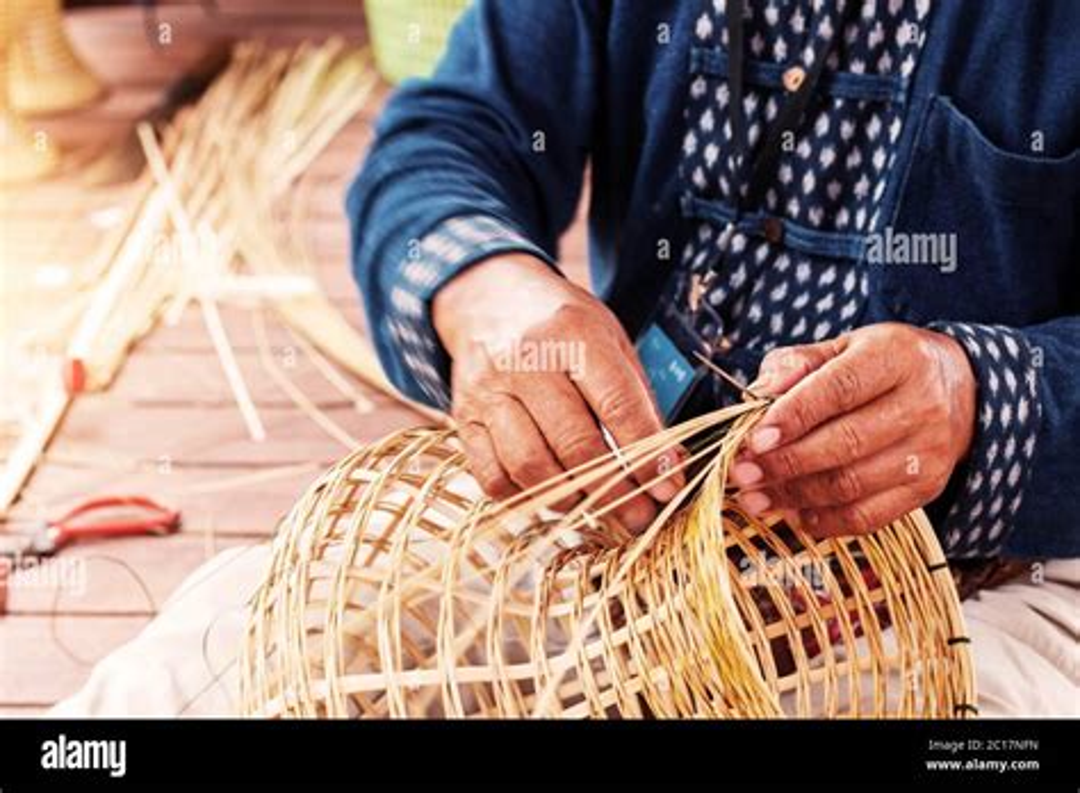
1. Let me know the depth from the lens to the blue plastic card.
1.43 m
